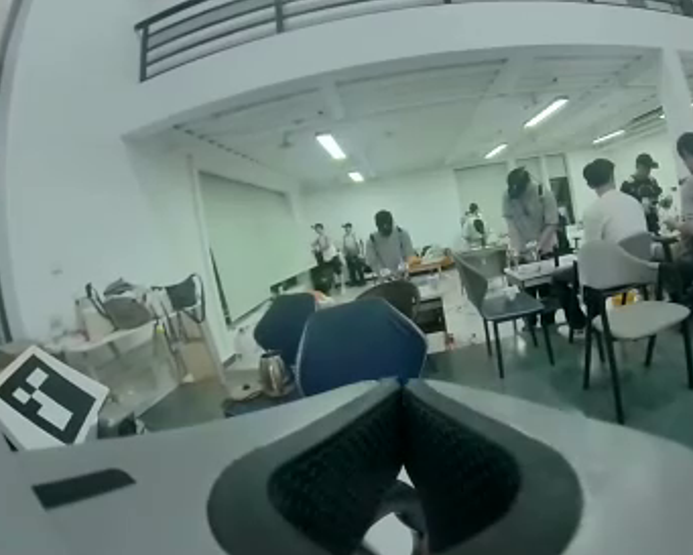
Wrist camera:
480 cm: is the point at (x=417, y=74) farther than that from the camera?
no
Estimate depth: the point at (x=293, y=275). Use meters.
I'd estimate 7.072 m.
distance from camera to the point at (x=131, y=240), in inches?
Estimated at 116.7 in.
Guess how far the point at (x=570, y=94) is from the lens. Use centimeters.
349.3 cm, roughly.
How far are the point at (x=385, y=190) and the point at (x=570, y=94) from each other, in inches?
Estimated: 191.7 in.
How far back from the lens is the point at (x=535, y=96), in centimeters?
The point at (x=535, y=96) sits about 351.2 cm away.
